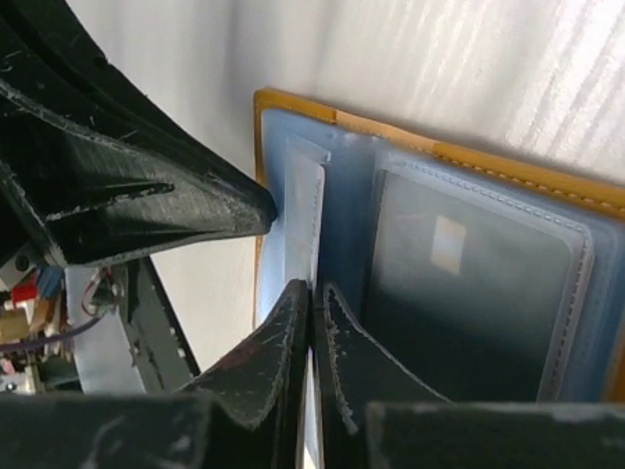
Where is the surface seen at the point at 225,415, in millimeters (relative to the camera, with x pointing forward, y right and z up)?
(34, -5, -11)

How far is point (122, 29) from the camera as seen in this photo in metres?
0.369

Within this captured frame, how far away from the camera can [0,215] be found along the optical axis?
0.198 meters

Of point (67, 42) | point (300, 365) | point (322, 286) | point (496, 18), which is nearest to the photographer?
point (300, 365)

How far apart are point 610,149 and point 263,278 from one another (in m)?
0.140

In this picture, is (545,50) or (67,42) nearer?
(545,50)

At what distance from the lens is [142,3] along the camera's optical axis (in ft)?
1.054

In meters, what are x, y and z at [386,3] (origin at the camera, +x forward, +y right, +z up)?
(0.137, 0.019, 0.059)

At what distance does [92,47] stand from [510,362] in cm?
17.3

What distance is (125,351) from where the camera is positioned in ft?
1.735

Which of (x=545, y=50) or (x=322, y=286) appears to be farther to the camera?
(x=322, y=286)

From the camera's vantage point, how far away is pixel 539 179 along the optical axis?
0.343ft

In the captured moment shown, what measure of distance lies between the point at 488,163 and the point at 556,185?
0.016m

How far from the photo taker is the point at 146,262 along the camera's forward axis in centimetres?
41.3

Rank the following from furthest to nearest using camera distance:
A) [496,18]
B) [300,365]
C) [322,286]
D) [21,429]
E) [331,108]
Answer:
1. [331,108]
2. [322,286]
3. [496,18]
4. [300,365]
5. [21,429]

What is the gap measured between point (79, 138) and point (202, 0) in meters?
0.097

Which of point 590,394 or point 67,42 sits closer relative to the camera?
point 590,394

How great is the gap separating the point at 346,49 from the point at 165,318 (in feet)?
0.922

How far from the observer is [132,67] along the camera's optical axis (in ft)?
1.189

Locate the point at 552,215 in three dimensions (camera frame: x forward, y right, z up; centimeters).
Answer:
(9.6, 4.3, 0.3)

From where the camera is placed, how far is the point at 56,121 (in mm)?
172

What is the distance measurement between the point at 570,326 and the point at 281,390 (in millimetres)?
53

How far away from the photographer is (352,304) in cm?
14.8
